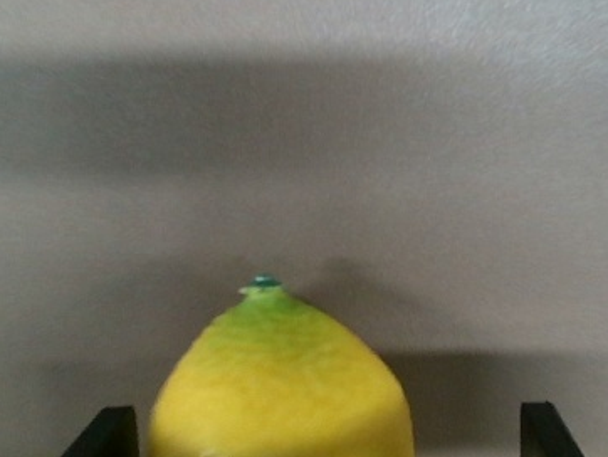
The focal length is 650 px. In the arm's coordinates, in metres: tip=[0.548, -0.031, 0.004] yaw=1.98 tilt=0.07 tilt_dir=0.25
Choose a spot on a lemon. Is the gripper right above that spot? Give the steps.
Lemon: at (283, 442)
Going straight down, the gripper lands at: (330, 412)
Gap right in the picture: about -0.005 m
Gap up in the picture: about 0.019 m, after correcting for the viewing angle (in raw pixels, the point is below the landing spot)
Picture right, in the arm's axes = (cos(yaw), sin(yaw)) = (cos(1.98), sin(1.98)) = (-0.398, 0.917)
Picture up, in the arm's axes = (-sin(yaw), cos(yaw)) = (-0.917, -0.398)
Move = gap right * picture right + gap up * picture up = -0.005 * (-0.398, 0.917) + 0.019 * (-0.917, -0.398) = (-0.015, -0.012) m
Target = tip + move = (0.548, -0.031) + (-0.015, -0.012) = (0.533, -0.043) m
Distance to move = sqrt((-0.015)^2 + (-0.012)^2) = 0.019 m
Lined up (within 0.02 m)? 0.019 < 0.02, so yes
